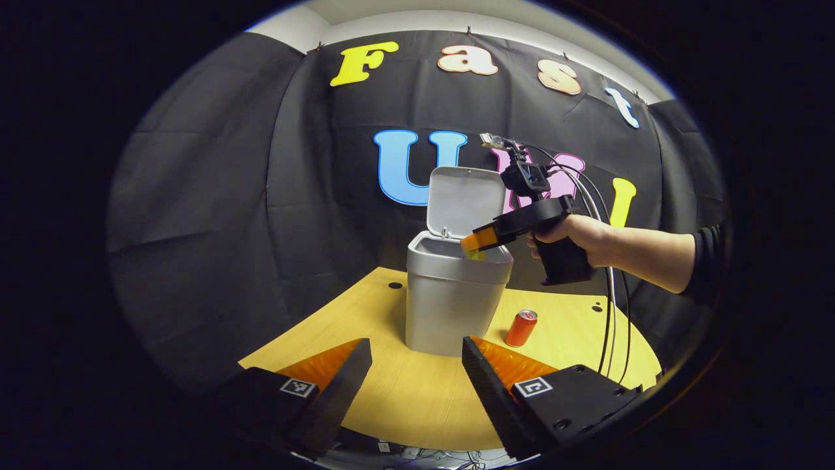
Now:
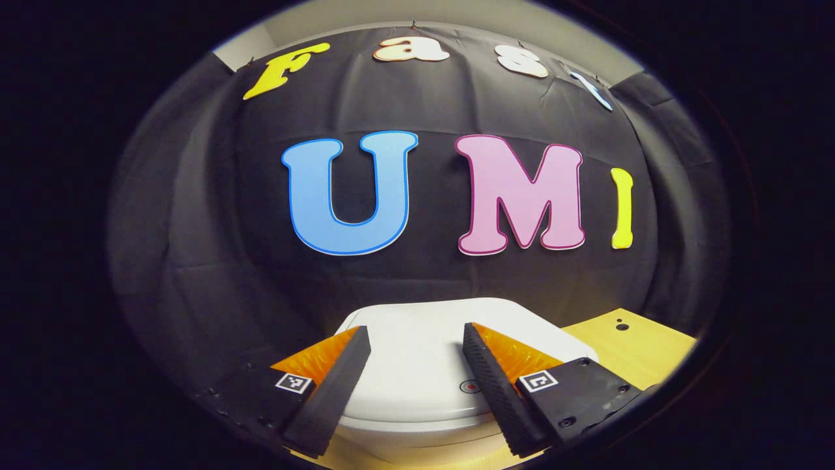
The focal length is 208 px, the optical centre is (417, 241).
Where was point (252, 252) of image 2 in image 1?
[340, 199]
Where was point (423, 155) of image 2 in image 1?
[469, 150]
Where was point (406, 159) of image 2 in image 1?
[458, 151]
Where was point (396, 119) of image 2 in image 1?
[454, 122]
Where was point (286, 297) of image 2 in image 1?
[361, 231]
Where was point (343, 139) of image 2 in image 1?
[418, 132]
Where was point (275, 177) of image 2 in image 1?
[366, 150]
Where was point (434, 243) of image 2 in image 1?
hidden
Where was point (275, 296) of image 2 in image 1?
[352, 229]
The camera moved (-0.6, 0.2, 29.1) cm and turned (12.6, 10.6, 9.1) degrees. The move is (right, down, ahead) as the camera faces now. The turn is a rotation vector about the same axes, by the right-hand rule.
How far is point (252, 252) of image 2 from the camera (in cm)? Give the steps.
In image 1: (340, 199)
Lens distortion: too large to triangulate
Depth ≈ 46.0 cm
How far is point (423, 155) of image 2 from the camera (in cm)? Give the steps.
In image 1: (469, 150)
Lens distortion: too large to triangulate
Depth ≈ 43.1 cm
